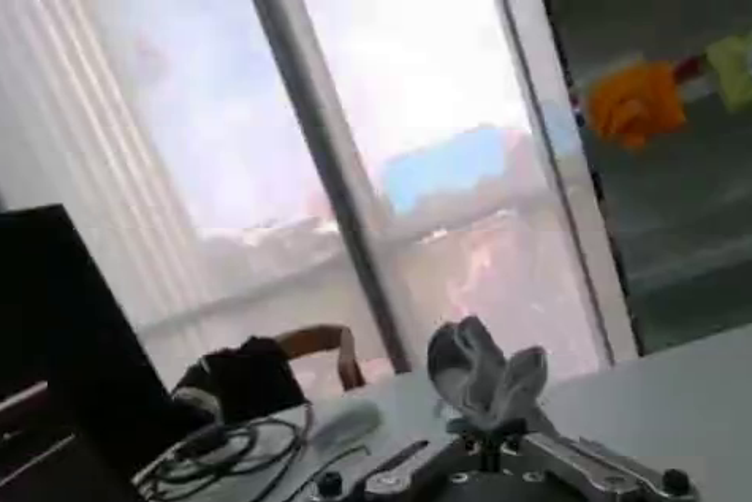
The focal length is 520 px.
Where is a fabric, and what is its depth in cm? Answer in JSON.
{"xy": [637, 110], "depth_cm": 105.8}
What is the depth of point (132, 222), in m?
1.890
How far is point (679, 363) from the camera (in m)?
0.593
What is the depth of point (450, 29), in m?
1.609
